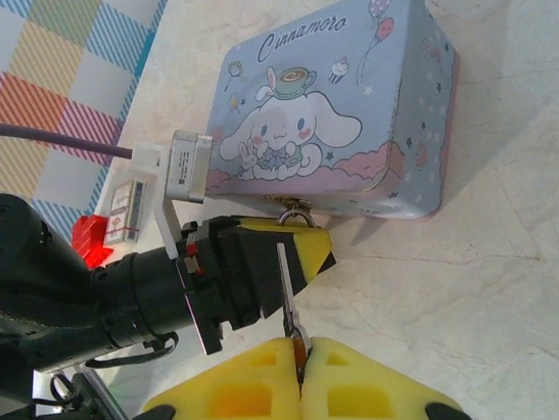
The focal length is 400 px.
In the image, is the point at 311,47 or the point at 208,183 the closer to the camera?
the point at 311,47

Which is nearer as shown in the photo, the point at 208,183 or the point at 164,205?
the point at 164,205

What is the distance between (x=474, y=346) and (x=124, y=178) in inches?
21.04

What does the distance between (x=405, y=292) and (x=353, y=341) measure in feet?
0.168

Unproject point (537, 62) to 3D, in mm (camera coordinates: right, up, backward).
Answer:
(154, 88, -233)

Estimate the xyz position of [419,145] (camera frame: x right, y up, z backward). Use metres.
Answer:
(0.079, 0.036, -0.224)

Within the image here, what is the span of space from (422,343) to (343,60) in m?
0.176

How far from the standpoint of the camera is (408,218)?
0.263m

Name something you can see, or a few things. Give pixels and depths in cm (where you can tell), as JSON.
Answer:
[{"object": "desk", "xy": [522, 270], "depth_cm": 21.2}, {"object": "key", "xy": [290, 306]}, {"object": "padlock", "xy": [295, 213], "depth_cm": 28.1}, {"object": "tin box", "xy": [318, 117], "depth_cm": 23.9}]

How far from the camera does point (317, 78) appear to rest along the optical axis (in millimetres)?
248

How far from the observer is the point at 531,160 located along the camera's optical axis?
22.2 centimetres

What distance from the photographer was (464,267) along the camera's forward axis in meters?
0.234

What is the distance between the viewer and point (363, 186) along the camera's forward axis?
20.4cm

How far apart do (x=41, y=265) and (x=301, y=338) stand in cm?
16.2

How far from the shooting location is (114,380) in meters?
0.481

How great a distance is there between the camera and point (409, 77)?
0.692 ft

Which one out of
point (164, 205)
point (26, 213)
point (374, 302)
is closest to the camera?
point (26, 213)

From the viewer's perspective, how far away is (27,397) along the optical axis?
0.244 m
